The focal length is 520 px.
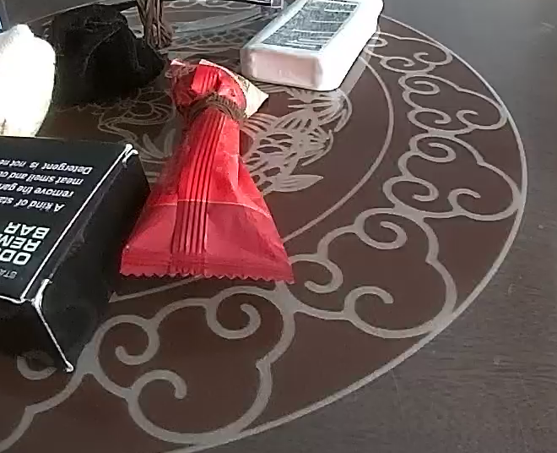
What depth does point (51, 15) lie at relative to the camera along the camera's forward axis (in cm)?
34.9

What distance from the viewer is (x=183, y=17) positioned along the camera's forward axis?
30.8cm

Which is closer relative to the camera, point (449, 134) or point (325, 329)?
point (325, 329)

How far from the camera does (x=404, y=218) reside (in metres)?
0.169

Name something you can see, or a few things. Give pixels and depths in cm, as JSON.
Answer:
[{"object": "white pack", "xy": [312, 40], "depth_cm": 23.2}, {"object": "black pouch", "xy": [99, 52], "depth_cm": 21.1}, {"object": "red packet", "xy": [208, 196], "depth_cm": 13.9}]

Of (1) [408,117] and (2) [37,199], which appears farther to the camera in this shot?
(1) [408,117]

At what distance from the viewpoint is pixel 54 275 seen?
11.5cm

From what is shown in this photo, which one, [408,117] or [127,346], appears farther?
[408,117]

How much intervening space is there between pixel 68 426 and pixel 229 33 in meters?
0.231

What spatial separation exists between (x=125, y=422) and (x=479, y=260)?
0.376ft

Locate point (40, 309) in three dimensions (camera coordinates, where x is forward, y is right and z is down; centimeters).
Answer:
(11.2, -5.6, 1.8)

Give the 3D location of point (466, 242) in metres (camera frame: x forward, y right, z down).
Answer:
(0.161, 0.060, 0.004)

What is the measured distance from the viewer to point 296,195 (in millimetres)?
178

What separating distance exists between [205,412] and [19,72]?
0.481ft

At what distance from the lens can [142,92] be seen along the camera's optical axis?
0.237m

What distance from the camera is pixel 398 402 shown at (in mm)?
121

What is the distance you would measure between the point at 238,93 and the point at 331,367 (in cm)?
11.0

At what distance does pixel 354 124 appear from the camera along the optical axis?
21.0cm
